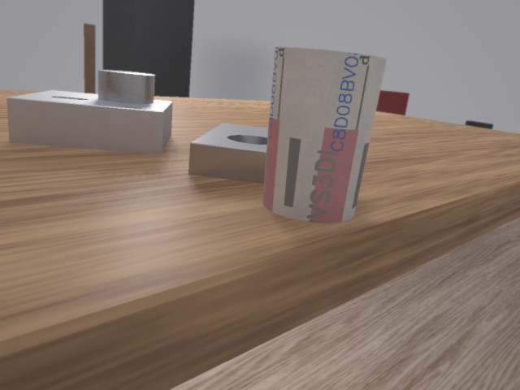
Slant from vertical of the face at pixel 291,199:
2 degrees
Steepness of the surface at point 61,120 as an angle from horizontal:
90 degrees
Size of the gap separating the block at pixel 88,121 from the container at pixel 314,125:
9 centimetres
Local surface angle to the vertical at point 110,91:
0 degrees
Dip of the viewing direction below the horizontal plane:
16 degrees
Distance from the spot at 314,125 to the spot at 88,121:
15 centimetres
